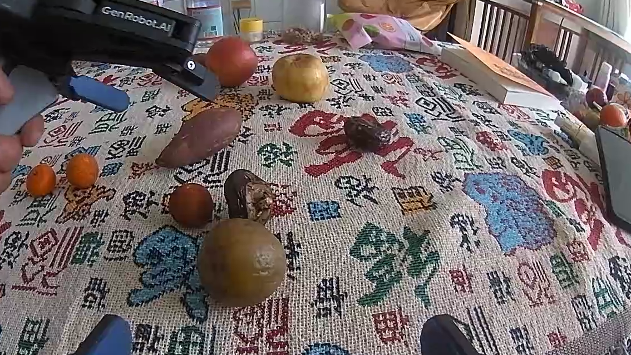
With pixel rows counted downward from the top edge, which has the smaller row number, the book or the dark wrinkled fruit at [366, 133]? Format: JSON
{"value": "the book"}
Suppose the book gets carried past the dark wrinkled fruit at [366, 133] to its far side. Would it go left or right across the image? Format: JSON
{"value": "left"}
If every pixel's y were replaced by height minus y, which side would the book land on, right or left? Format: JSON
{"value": "right"}
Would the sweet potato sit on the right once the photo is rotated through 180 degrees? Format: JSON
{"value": "yes"}
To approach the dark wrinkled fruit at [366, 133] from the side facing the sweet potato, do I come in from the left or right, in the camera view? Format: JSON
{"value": "left"}
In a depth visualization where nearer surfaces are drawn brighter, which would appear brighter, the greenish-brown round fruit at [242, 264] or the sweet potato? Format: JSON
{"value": "the greenish-brown round fruit"}
